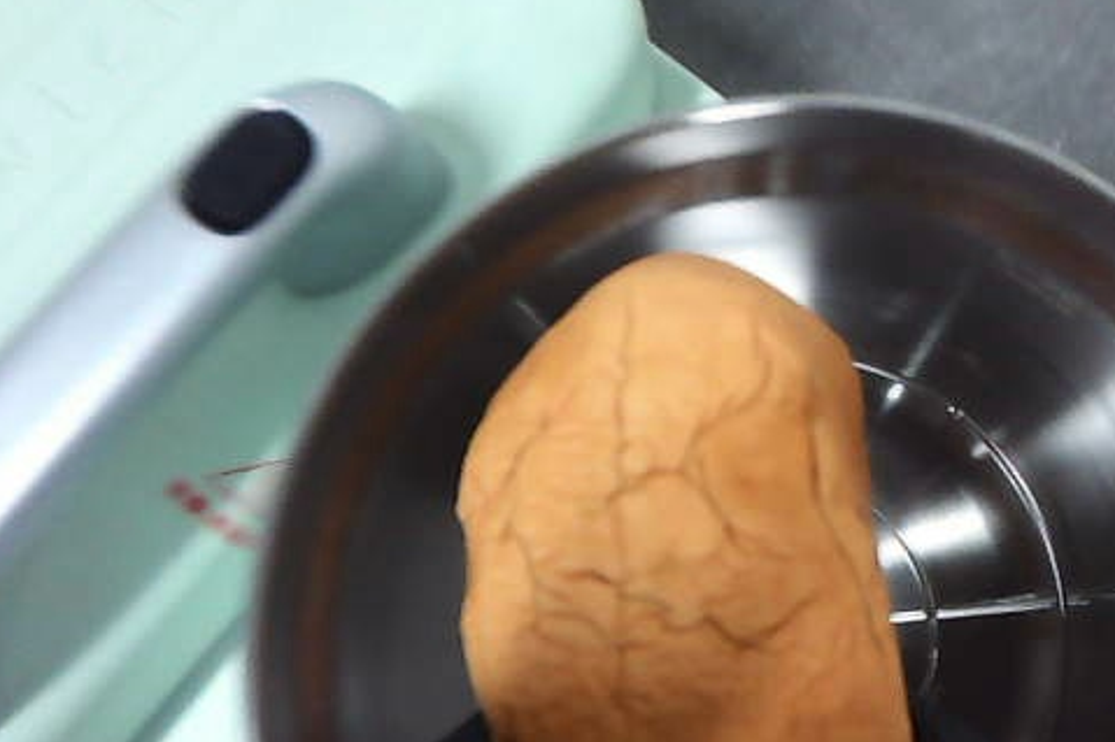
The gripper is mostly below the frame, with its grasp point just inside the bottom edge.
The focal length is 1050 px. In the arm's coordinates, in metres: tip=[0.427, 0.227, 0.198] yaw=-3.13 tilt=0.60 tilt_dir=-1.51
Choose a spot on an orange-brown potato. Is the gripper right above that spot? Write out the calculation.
Orange-brown potato: pixel (687, 629)
Going straight down, the gripper lands at: (711, 739)
Gap right in the picture ≈ -0.002 m
Gap up in the picture ≈ 0.011 m
Picture right, in the arm's axes = (cos(yaw), sin(yaw)) = (cos(-3.13), sin(-3.13)) = (-1.000, -0.012)
Picture up, in the arm's axes = (-sin(yaw), cos(yaw)) = (0.012, -1.000)
Move = gap right × picture right + gap up × picture up = -0.002 × (-1.000, -0.012) + 0.011 × (0.012, -1.000) = (0.002, -0.011) m
New position = tip + move = (0.427, 0.227) + (0.002, -0.011) = (0.429, 0.216) m
Length of the move = √(0.002² + (-0.011)²) = 0.011 m
Lined up (within 0.02 m)? 0.011 < 0.02, so yes
